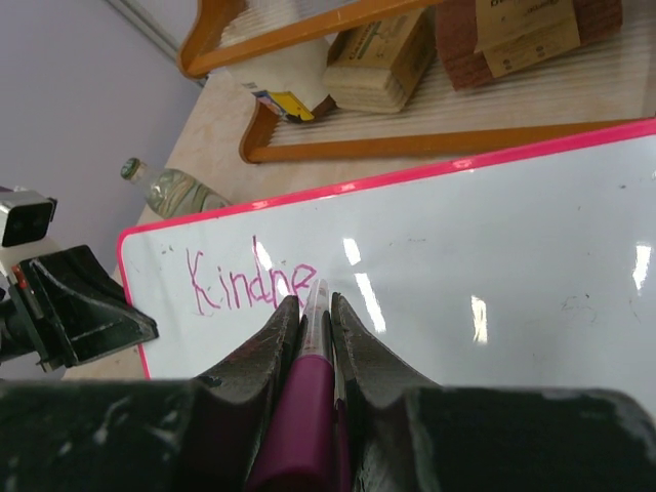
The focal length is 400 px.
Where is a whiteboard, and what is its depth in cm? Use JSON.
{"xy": [497, 267], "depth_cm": 17.6}
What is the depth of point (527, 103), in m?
0.387
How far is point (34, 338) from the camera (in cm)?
33.9
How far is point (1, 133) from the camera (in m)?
0.633
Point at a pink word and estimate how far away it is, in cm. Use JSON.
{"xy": [240, 289], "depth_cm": 27.2}
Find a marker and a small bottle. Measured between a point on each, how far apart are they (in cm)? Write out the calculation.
Marker: at (294, 460), depth ≈ 5.8 cm
Small bottle: at (174, 194), depth ≈ 48.0 cm
Gap across the image ≈ 20.3 cm
Depth gap = 48.0 − 5.8 = 42.2 cm
Distance = √(gap across the image² + depth gap²) = √(20.3² + 42.2²) = 46.8 cm
